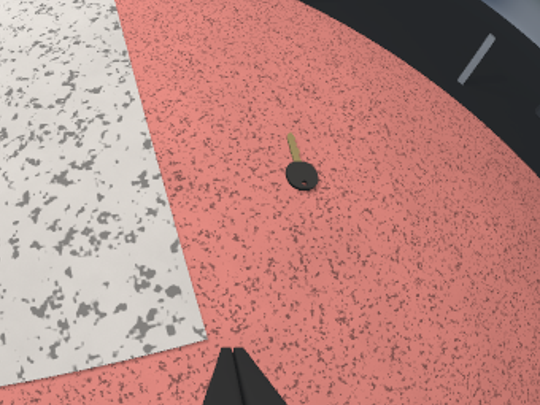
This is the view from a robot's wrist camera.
**How far from the camera would you say the key at (299, 169) is? I need it in millimetres.**
Relative to the camera, the key at (299, 169) sits at a depth of 263 mm.

**How far from the camera would you say the spot at pixel (172, 218) is? I need it in millimetres.**
Relative to the camera, the spot at pixel (172, 218) sits at a depth of 222 mm.

**How far from the camera would you say the spot at pixel (440, 337) is? I need it in millimetres.**
Relative to the camera, the spot at pixel (440, 337) sits at a depth of 226 mm.

**How far from the camera would you say the spot at pixel (116, 119) is? I need it in millimetres.**
Relative to the camera, the spot at pixel (116, 119) sits at a depth of 253 mm.

**How far from the camera would you say the spot at pixel (407, 145) is? I need it in millimetres.**
Relative to the camera, the spot at pixel (407, 145) sits at a depth of 311 mm.

**How far from the camera would you say the spot at pixel (429, 239) is? I need it in millimetres.**
Relative to the camera, the spot at pixel (429, 239) sits at a depth of 265 mm.

**Measure the spot at pixel (299, 172) to the key at (299, 169), straight line. I need it in millimetres.**
From the spot at pixel (299, 172) to the key at (299, 169) it is 3 mm.

